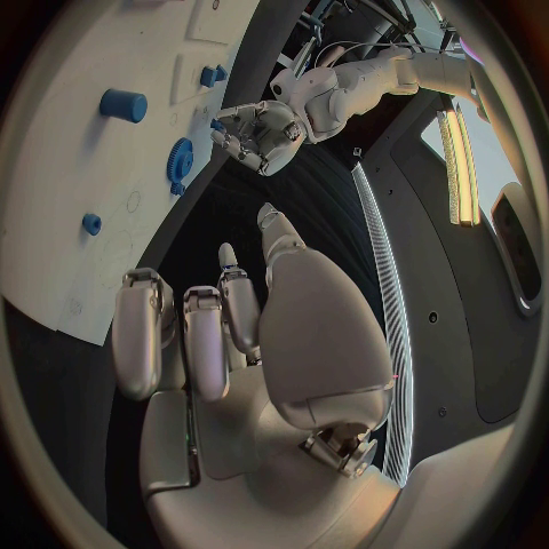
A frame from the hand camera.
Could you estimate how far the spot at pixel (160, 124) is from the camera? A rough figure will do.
119 millimetres
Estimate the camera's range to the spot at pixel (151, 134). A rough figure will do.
114 millimetres
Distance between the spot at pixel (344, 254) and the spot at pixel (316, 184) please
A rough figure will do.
654 millimetres
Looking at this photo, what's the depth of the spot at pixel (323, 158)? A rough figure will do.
2002 millimetres
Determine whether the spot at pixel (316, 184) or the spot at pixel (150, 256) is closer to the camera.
The spot at pixel (150, 256)
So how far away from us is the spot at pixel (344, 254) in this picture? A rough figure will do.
1383 millimetres
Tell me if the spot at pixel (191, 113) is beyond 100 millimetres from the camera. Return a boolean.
True
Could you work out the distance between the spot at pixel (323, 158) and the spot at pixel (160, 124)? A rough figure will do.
2450 millimetres
